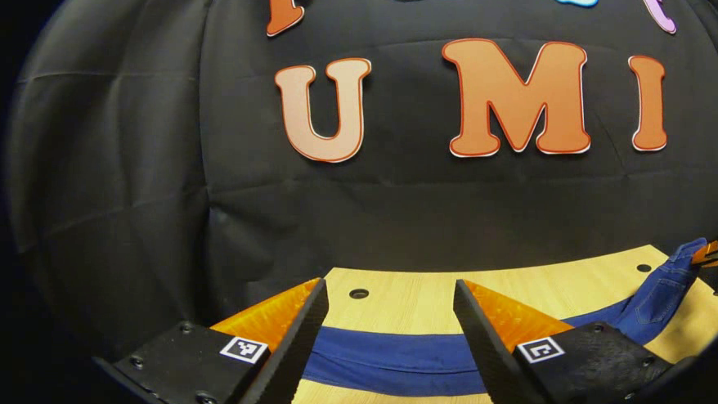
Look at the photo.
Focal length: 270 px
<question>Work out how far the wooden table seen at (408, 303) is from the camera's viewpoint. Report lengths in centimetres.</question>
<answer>Around 60.2 centimetres.</answer>
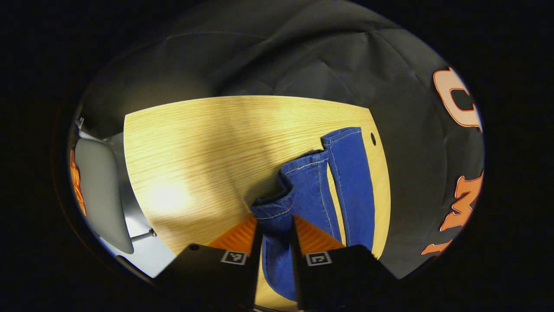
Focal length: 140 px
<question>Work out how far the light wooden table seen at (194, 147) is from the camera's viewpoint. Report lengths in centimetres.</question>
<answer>Around 12.8 centimetres.</answer>
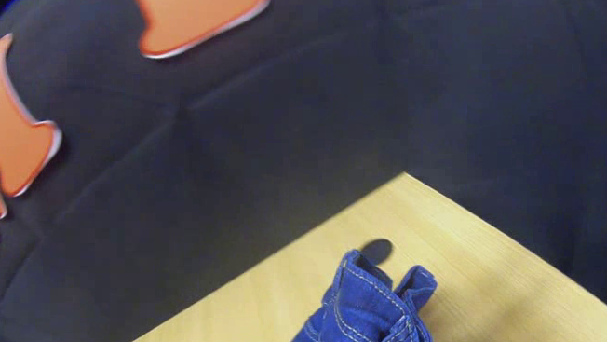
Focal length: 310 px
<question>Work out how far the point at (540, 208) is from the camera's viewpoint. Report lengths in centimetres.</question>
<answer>Around 45.0 centimetres.</answer>
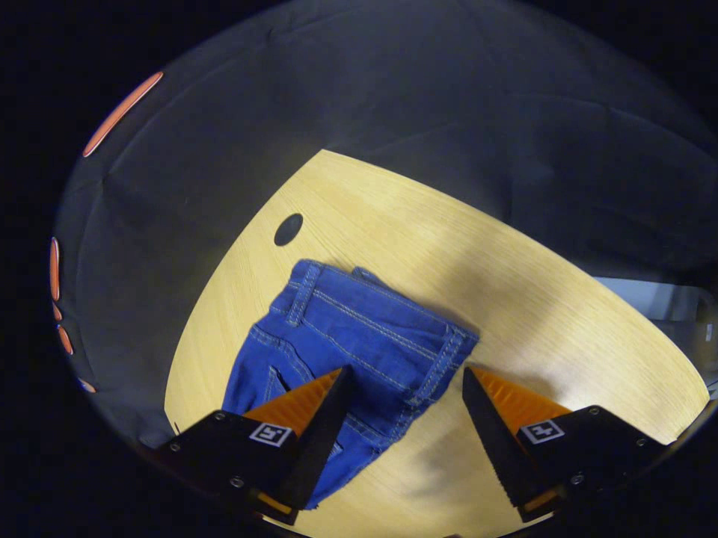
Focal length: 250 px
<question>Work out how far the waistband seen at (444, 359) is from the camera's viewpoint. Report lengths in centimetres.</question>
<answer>Around 12.4 centimetres.</answer>
